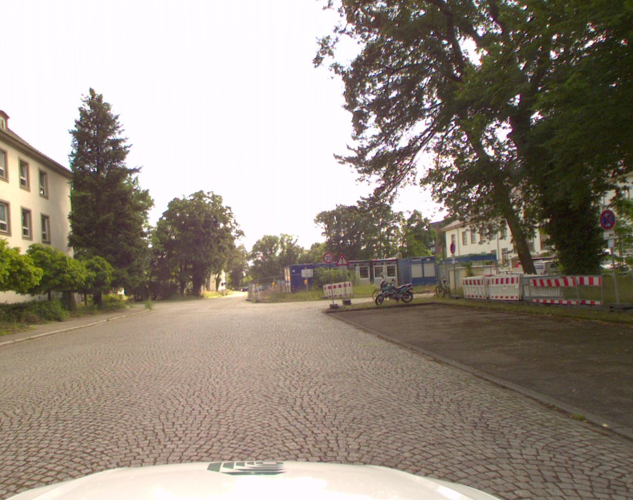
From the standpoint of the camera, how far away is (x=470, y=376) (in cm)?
775

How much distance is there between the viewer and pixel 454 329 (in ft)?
44.5

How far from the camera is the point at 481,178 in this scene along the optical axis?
858 inches

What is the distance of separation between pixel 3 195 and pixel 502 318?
28937 mm

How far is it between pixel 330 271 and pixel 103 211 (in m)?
19.4

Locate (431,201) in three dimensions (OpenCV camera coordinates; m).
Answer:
(6.43, -2.74, 29.39)

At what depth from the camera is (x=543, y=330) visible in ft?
40.2

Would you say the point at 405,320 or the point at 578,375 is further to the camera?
the point at 405,320

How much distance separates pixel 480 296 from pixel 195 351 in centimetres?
1617

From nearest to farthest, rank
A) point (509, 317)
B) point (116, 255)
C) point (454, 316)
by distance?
point (509, 317)
point (454, 316)
point (116, 255)

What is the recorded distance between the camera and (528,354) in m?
9.23

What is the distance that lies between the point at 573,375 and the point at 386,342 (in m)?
5.08

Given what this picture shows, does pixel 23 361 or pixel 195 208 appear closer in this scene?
pixel 23 361

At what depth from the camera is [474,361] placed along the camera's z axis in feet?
29.2

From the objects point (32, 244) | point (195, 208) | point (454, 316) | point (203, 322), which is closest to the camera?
point (454, 316)

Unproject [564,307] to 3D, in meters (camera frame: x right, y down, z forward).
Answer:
(7.96, 1.94, 16.92)

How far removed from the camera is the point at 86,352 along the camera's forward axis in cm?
1077

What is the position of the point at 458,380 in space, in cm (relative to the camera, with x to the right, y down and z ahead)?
(205, 195, 730)

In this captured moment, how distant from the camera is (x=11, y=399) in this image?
5839mm

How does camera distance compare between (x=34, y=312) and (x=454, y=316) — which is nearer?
(x=454, y=316)

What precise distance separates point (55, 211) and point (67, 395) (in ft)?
113

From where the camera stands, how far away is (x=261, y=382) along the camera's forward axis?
23.1 ft

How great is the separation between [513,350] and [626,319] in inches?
187
